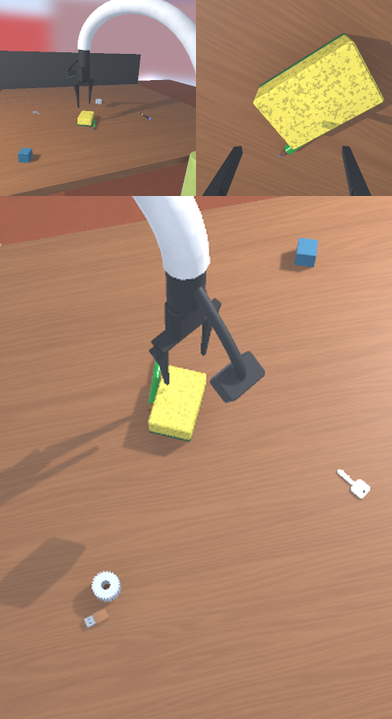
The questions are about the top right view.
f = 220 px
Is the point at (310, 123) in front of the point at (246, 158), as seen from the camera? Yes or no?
yes

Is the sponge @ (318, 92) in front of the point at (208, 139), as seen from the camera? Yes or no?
yes

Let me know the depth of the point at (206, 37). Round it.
20 centimetres

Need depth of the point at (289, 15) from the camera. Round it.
19 centimetres

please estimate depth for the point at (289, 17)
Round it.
19 centimetres

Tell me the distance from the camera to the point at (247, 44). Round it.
20 centimetres

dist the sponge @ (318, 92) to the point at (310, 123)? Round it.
3 centimetres

